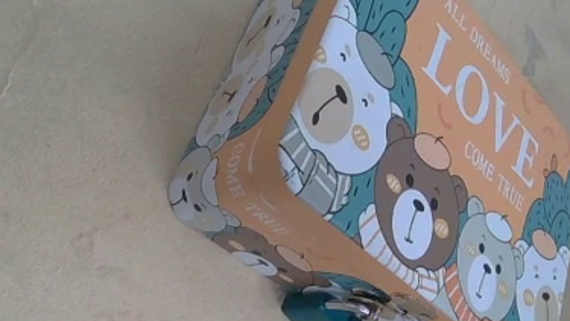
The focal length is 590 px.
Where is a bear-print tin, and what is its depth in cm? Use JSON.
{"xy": [374, 149], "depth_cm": 20.4}
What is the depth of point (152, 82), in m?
0.238
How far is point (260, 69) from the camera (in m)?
0.226
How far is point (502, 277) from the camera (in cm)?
24.5
